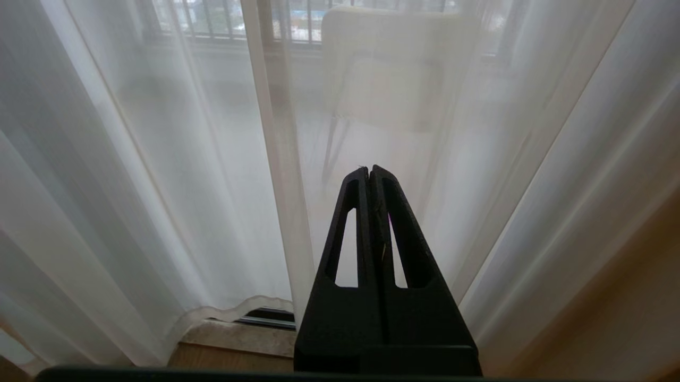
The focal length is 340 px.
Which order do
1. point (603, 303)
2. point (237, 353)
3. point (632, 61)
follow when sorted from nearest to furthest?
1. point (632, 61)
2. point (603, 303)
3. point (237, 353)

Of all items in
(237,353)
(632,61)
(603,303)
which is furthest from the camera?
(237,353)

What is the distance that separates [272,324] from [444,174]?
850 mm

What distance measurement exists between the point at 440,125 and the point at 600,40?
0.22 metres

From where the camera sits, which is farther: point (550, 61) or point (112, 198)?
point (112, 198)

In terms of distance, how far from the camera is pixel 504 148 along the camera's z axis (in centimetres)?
54.4

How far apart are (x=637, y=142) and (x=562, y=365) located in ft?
1.61

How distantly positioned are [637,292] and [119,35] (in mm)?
896

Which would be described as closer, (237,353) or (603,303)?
(603,303)

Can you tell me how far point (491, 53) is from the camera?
0.45 m

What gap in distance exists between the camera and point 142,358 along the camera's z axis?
100.4 cm

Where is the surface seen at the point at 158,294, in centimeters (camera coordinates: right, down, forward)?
(-49.4, 27.2, 93.3)

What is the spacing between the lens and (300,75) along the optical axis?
1.630 ft

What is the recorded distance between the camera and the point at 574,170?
50.6cm

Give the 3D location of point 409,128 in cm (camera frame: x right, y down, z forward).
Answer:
(10.9, -10.4, 53.3)

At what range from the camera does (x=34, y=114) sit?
0.55 m

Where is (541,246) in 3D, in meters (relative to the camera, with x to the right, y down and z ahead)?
(0.356, 0.091, 0.598)

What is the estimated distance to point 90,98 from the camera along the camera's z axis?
574 mm

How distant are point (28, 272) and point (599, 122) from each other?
3.365 ft

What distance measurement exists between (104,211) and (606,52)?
90.2 cm

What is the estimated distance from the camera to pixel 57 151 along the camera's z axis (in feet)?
1.97

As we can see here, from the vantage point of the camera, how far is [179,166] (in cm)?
68.4
